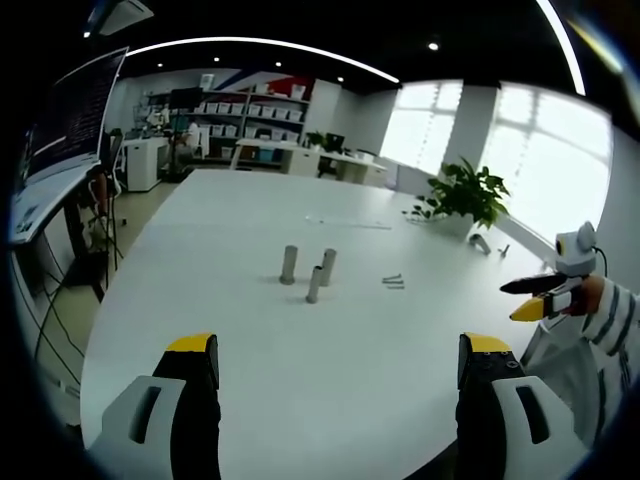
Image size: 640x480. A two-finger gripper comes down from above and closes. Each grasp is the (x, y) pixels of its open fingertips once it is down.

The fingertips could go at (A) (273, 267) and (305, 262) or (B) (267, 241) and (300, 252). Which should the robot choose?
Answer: A

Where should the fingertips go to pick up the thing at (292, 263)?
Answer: [[270, 258], [308, 270]]

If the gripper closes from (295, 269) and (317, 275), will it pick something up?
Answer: No

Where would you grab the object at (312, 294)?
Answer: [[303, 282], [326, 287]]

